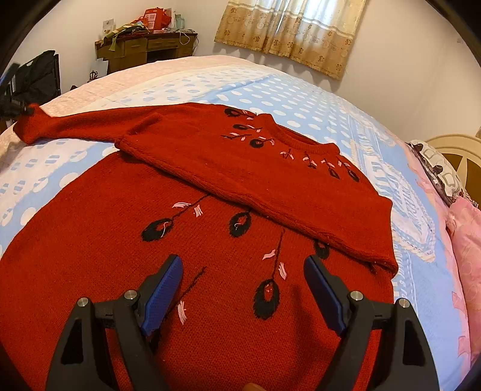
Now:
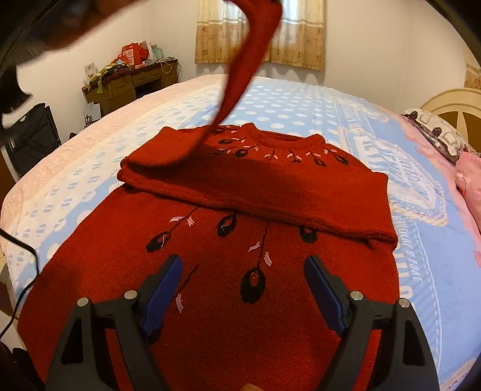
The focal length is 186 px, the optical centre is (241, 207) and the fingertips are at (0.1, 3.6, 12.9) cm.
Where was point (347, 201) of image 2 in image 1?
[357, 221]
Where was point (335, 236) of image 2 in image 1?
[344, 256]
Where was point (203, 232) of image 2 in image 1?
[212, 227]
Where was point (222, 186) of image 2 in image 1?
[235, 176]
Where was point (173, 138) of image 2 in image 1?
[183, 110]
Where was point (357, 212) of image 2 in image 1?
[366, 234]
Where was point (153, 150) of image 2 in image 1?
[160, 119]
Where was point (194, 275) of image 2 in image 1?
[200, 279]
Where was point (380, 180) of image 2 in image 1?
[385, 204]
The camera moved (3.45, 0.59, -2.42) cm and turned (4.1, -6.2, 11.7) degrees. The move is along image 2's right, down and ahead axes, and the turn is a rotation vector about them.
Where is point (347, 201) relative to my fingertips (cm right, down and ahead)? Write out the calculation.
In image 1: (357, 221)
Lens distortion: too large to triangulate
Depth by eye ≈ 20.4 cm
Right of the camera ≈ 13.2 cm
Down from the camera ≈ -0.7 cm
From the fingertips = (right, down, depth) − fingertips = (13.2, -0.7, 20.4) − (0.1, 3.6, 12.9) = (13.1, -4.3, 7.5) cm
Between the fingers? no
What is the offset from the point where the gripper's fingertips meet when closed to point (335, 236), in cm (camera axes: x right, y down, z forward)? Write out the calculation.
In image 1: (344, 256)
Lens distortion: too large to triangulate
Depth by eye ≈ 16.8 cm
Right of the camera ≈ 9.5 cm
Down from the camera ≈ 2.9 cm
From the fingertips = (right, down, depth) − fingertips = (9.5, 2.9, 16.8) − (0.1, 3.6, 12.9) = (9.4, -0.7, 3.9) cm
Between the fingers? no
